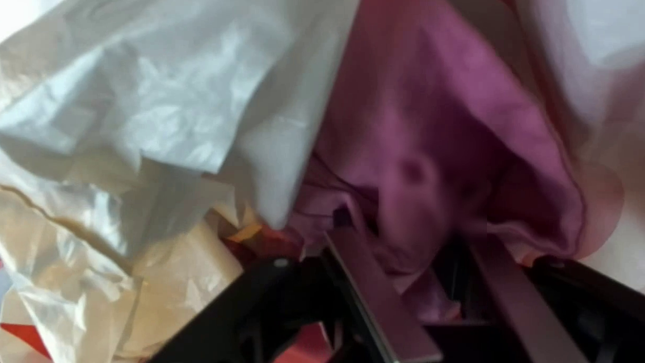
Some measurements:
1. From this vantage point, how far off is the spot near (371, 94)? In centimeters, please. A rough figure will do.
14
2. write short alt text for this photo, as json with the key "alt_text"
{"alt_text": "a robot gripper reaching toward a pinkish-purple cloth among crumpled pale wrappers"}
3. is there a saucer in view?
no, there isn't one
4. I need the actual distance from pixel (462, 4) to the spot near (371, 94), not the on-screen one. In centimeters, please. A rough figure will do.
4
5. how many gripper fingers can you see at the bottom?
two
